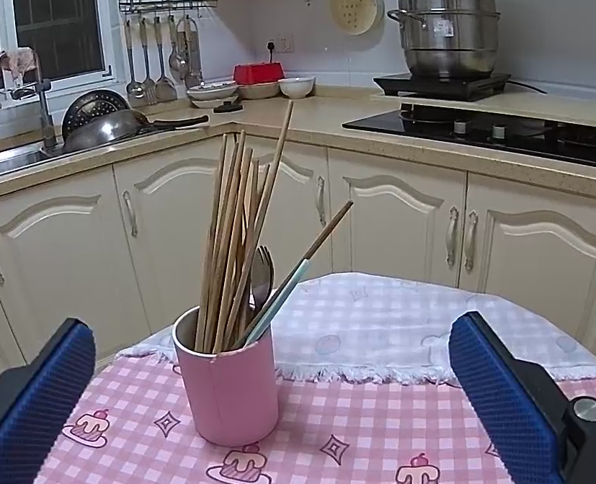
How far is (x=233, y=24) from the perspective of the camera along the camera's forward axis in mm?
1910

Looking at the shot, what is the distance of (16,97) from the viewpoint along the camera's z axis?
1.296 metres

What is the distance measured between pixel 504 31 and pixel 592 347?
97.9 centimetres

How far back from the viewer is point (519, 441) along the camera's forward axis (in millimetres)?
78

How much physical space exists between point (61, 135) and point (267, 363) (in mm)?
1478

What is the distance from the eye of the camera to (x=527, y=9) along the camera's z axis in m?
1.101

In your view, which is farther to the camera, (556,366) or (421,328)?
(421,328)

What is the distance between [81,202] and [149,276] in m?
0.338

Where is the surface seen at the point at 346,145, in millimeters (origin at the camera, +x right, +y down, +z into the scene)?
(122, -241, 1095)

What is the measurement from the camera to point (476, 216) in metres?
0.899

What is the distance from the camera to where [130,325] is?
4.409ft

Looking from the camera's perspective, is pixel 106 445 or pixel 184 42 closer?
pixel 106 445

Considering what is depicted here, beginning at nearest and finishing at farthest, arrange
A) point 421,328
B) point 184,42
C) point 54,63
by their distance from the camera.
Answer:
point 421,328
point 54,63
point 184,42

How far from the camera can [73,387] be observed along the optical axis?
0.097 metres

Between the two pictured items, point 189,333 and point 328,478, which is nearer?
point 328,478

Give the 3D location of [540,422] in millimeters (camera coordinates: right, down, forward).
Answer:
(47, 36, 73)

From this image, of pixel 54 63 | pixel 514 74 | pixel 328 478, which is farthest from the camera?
pixel 54 63

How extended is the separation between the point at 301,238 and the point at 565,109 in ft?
2.755

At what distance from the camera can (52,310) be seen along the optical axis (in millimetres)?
1138

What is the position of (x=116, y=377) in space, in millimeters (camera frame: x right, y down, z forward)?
(-198, 156, 451)

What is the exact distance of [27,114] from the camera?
4.636 ft

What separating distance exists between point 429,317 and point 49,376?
485 mm

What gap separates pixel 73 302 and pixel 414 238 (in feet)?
3.152
